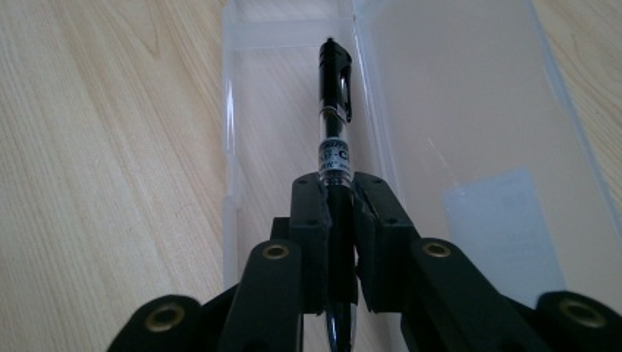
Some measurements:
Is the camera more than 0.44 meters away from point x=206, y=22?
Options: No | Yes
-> No
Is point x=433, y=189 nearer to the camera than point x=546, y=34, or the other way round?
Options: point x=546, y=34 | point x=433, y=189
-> point x=433, y=189
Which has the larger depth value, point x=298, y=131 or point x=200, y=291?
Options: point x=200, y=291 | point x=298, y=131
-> point x=298, y=131
